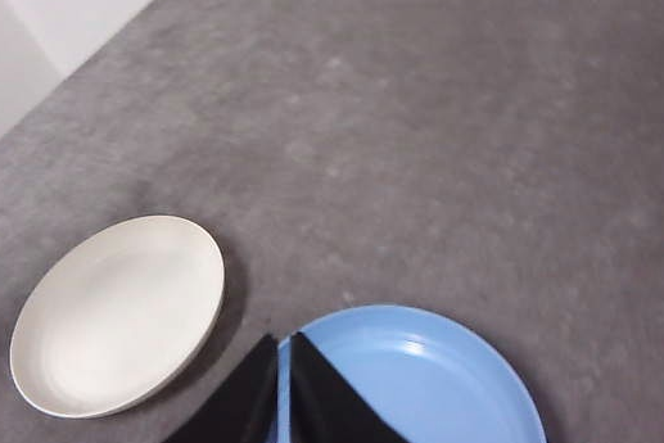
what's the forward distance to the blue plate located at (425,421) from the fingertips along the approach axis
(in millimetres)

194

how much do we shift the wrist sideways to center the fingers on the white plate located at (118,315)
(in millimetres)

left: 145

Would a 150mm advance of the TCP along its approach vector fall short of the white plate located at (118,315)? True or false?

true

Camera frame question: should the TCP go up or down to point at the blue plate located at (425,421)?

down

what's the side-to-side gap from the fingers to the blue plate located at (425,421)
(in millimetres)

right: 92

